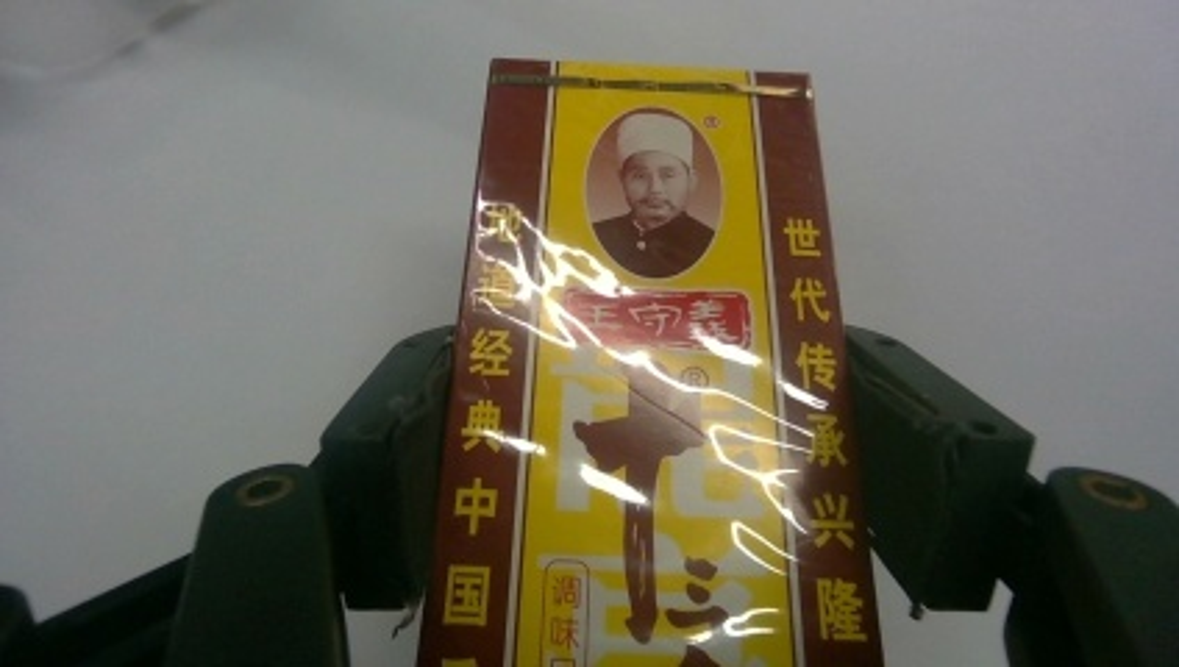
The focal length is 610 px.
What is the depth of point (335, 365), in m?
0.155
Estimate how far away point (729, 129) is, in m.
0.094
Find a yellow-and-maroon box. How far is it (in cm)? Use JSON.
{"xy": [652, 540], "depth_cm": 7.1}
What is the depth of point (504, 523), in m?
0.072
